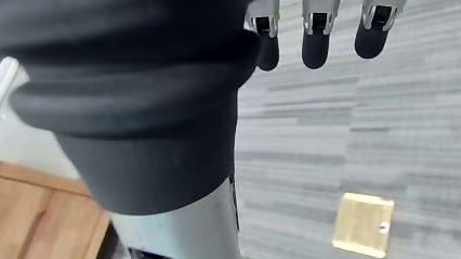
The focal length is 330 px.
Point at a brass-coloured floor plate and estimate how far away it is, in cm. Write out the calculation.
Position in the image: (365, 216)
Opposite edges: (358, 252), (369, 195)
Size in pixels = sqrt((369 - 358)^2 + (252 - 195)^2) = 58 px
Physical size: about 11.7 cm
Depth = focal length * physical size / size in pixels = 330 * 11.7 / 58 = 66.6 cm
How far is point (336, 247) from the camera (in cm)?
68.1
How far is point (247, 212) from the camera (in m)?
0.858
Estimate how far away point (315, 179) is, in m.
0.775
